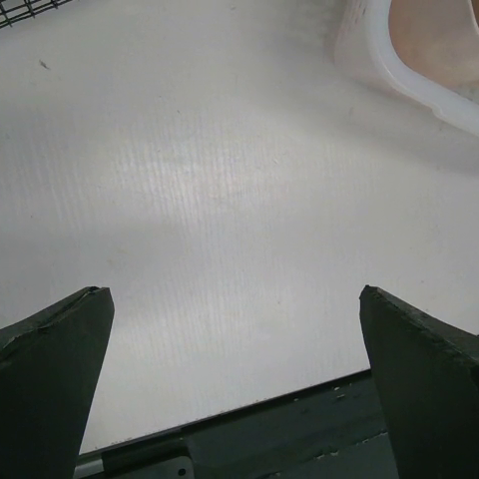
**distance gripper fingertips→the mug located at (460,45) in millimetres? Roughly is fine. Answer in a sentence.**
Distance from the claw tips to the mug located at (460,45) is estimated at 239 mm.

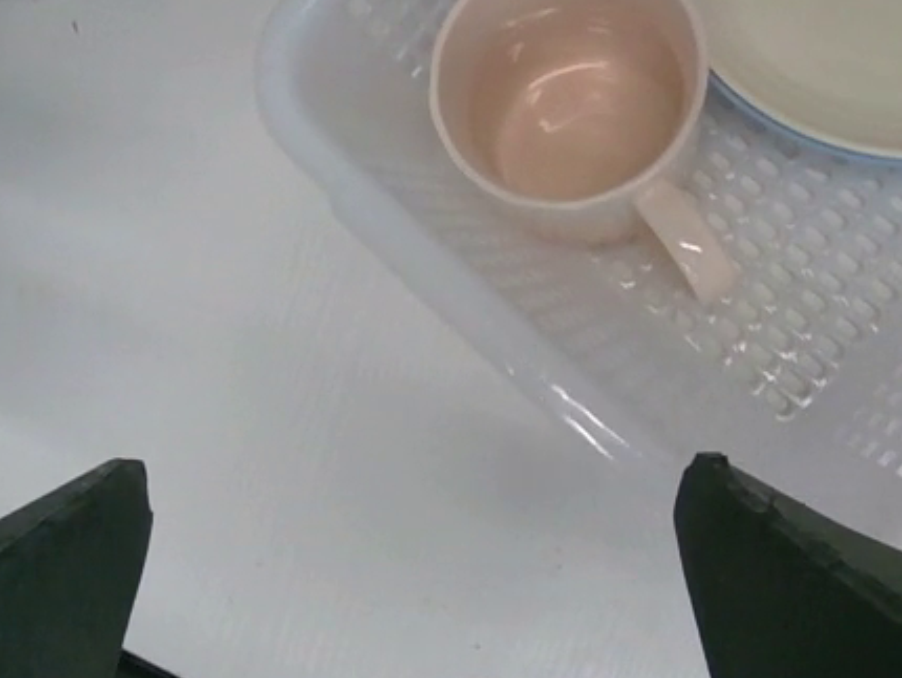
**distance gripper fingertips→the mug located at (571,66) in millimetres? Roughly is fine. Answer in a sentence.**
Distance from the claw tips to the mug located at (571,66) is estimated at 275 mm.

